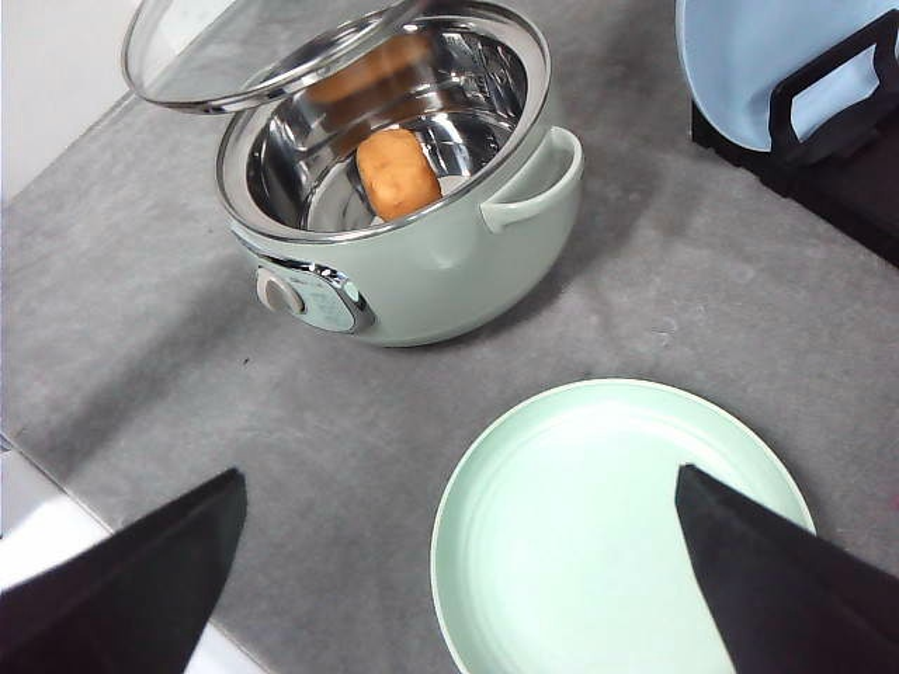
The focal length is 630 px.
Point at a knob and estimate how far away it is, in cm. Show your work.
Position in the image: (276, 294)
Edges: (257, 276), (295, 313)
Size in the image = √((295 − 257)² + (313 − 276)²) = 53 px
True size ≈ 3.5 cm
Distance from the camera = focal length × true size ÷ size in the image = 630 × 3.5 ÷ 53 = 41.6 cm
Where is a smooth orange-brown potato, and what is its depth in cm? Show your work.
Position in the image: (401, 183)
Edges: (364, 186), (425, 158)
Size in the image = √((425 − 364)² + (186 − 158)²) = 67 px
True size ≈ 4.8 cm
Distance from the camera = focal length × true size ÷ size in the image = 630 × 4.8 ÷ 67 = 45.1 cm
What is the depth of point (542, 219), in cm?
39.3
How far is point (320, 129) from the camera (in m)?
0.503
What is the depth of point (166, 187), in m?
0.690
